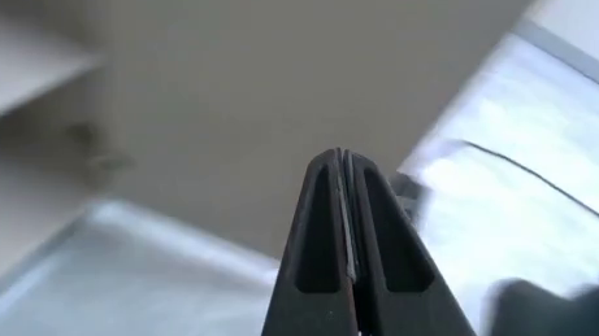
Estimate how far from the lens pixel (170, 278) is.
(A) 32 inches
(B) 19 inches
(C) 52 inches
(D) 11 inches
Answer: (A) 32 inches
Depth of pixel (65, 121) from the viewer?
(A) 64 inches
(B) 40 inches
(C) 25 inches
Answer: (C) 25 inches
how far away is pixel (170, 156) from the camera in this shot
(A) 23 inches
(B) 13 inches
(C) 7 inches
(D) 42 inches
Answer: (A) 23 inches
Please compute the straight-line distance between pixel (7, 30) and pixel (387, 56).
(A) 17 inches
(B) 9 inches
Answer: (A) 17 inches
